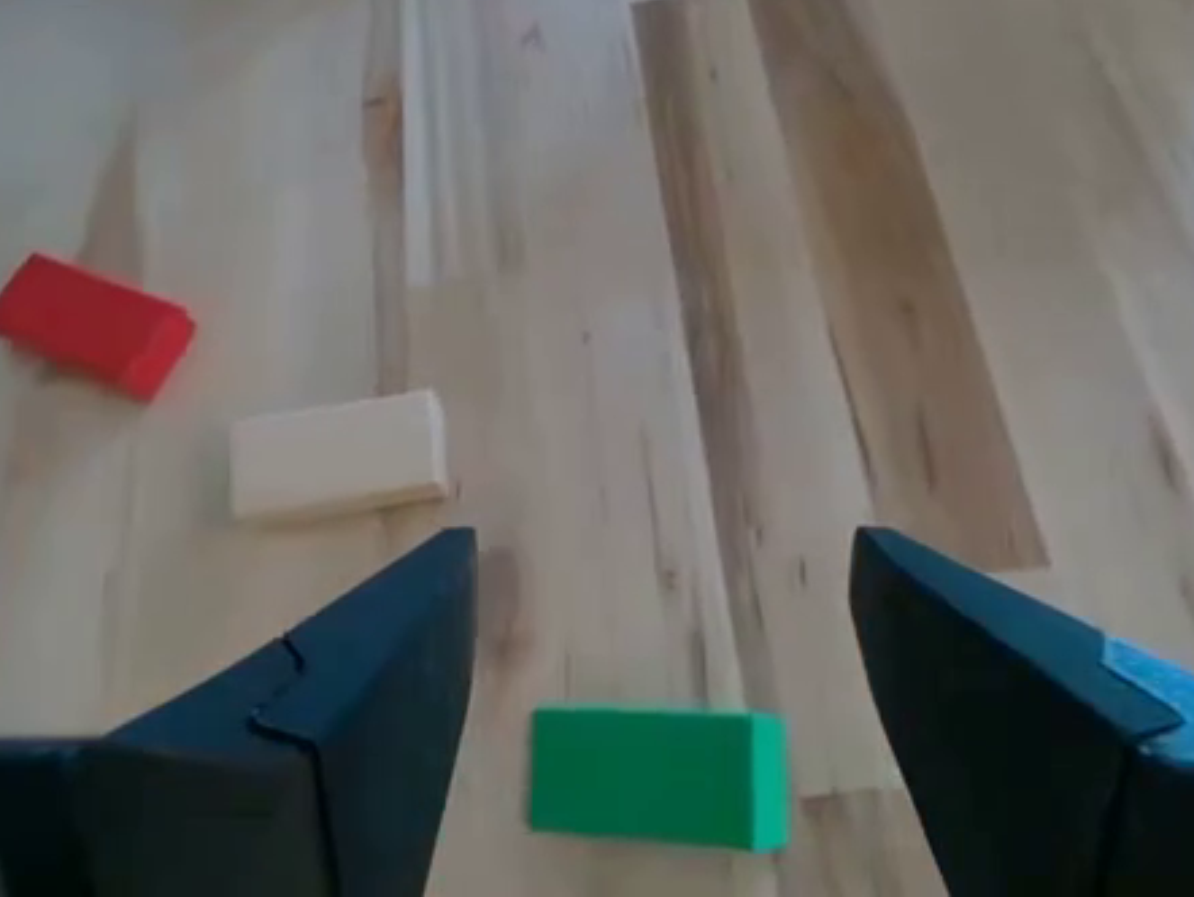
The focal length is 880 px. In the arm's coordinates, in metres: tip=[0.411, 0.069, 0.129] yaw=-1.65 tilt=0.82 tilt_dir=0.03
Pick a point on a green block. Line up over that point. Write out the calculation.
Green block: pixel (655, 776)
Where the gripper would land: (692, 700)
Gap right in the picture ≈ -0.010 m
Gap up in the picture ≈ -0.018 m
Picture right, in the arm's axes = (cos(yaw), sin(yaw)) = (cos(-1.65), sin(-1.65)) = (-0.079, -0.997)
Picture up, in the arm's axes = (-sin(yaw), cos(yaw)) = (0.997, -0.079)
Move = gap right * picture right + gap up * picture up = -0.010 * (-0.079, -0.997) + (-0.018) * (0.997, -0.079) = (-0.017, 0.011) m
Goal = tip + move = (0.411, 0.069) + (-0.017, 0.011) = (0.394, 0.080) m
Length of the move = sqrt((-0.017)^2 + 0.011^2) = 0.02025 m
Already lined up (within 0.02 m)? 0.02025 >= 0.02, so no
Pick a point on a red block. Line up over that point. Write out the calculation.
Red block: pixel (90, 325)
Where the gripper would land: (692, 700)
Gap right in the picture ≈ -0.187 m
Gap up in the picture ≈ 0.116 m
Picture right, in the arm's axes = (cos(yaw), sin(yaw)) = (cos(-1.65), sin(-1.65)) = (-0.079, -0.997)
Picture up, in the arm's axes = (-sin(yaw), cos(yaw)) = (0.997, -0.079)
Move = gap right * picture right + gap up * picture up = -0.187 * (-0.079, -0.997) + 0.116 * (0.997, -0.079) = (0.130, 0.177) m
Goal = tip + move = (0.411, 0.069) + (0.130, 0.177) = (0.541, 0.246) m
Length of the move = sqrt(0.130^2 + 0.177^2) = 0.220 m
Already lined up (within 0.02 m)? 0.220 >= 0.02, so no
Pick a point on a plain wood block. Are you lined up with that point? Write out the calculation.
Plain wood block: pixel (339, 455)
Where the gripper would land: (692, 700)
Gap right in the picture ≈ -0.099 m
Gap up in the picture ≈ 0.068 m
Picture right, in the arm's axes = (cos(yaw), sin(yaw)) = (cos(-1.65), sin(-1.65)) = (-0.079, -0.997)
Picture up, in the arm's axes = (-sin(yaw), cos(yaw)) = (0.997, -0.079)
Move = gap right * picture right + gap up * picture up = -0.099 * (-0.079, -0.997) + 0.068 * (0.997, -0.079) = (0.076, 0.093) m
Goal = tip + move = (0.411, 0.069) + (0.076, 0.093) = (0.487, 0.162) m
Length of the move = sqrt(0.076^2 + 0.093^2) = 0.120 m
Lined up (within 0.02 m)? 0.120 >= 0.02, so no
